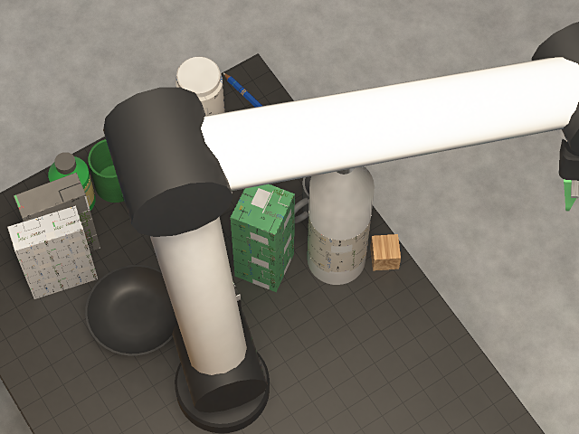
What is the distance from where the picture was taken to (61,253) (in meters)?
1.989

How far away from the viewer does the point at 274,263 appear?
6.565 ft

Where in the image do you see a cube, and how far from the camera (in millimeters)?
(385, 252), 2079 millimeters

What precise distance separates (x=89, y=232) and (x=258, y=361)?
34.8cm

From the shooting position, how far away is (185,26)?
3.343 m

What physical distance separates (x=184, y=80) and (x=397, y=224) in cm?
109.5

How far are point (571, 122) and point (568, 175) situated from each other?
0.637ft

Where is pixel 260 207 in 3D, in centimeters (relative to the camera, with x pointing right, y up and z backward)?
(-4.0, 1.3, -193.2)

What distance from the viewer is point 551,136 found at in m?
3.213

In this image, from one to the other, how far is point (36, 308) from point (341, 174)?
1.755 ft

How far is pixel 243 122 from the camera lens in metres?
1.391

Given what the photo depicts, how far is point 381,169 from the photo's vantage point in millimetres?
3174

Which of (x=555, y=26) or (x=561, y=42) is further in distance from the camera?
(x=555, y=26)

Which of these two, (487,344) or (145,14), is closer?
(487,344)

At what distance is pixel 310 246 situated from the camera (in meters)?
2.038

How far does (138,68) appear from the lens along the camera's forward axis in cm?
329.1

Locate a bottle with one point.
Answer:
(339, 224)

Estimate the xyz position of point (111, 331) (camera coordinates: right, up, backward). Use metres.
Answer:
(-0.260, -0.167, -2.058)

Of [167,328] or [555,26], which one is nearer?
[167,328]
